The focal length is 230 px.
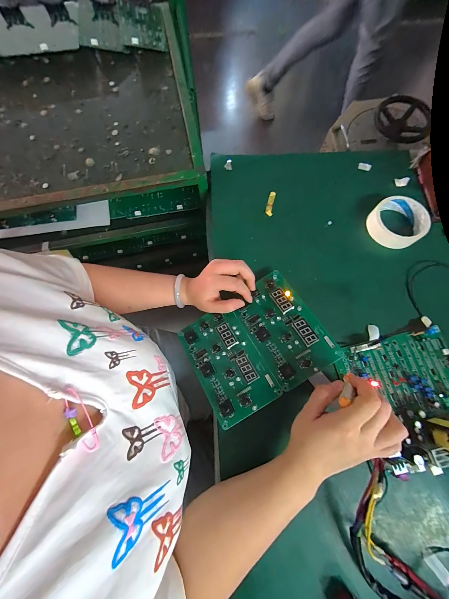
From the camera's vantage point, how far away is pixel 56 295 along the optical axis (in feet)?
0.788

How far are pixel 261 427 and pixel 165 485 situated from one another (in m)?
0.179

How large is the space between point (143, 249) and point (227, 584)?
27.22 inches

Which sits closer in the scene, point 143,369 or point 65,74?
point 143,369

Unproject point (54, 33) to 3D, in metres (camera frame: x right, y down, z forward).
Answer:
(-0.415, -0.650, 0.550)

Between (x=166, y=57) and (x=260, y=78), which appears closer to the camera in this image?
(x=166, y=57)

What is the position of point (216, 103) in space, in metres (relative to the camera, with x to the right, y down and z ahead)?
(-0.051, -1.299, 1.490)

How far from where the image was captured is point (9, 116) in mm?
473

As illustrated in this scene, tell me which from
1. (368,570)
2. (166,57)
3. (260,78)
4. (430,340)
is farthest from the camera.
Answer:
(260,78)

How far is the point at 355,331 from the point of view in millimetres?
369

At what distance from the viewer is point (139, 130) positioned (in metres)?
0.470

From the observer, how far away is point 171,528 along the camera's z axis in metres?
0.222

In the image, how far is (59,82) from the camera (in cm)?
52.2

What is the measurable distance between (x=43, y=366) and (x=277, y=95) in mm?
1851

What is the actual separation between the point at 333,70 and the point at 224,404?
1832 millimetres

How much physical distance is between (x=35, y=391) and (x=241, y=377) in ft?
0.792

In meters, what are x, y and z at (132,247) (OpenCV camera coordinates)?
(-0.275, -0.156, 0.675)

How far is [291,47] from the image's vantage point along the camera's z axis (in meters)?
1.193

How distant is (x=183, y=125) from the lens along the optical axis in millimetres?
471

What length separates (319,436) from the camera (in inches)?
9.81

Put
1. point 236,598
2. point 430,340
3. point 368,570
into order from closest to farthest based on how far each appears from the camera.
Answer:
1. point 368,570
2. point 430,340
3. point 236,598

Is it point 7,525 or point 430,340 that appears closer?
point 7,525

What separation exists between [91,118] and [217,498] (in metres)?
0.717
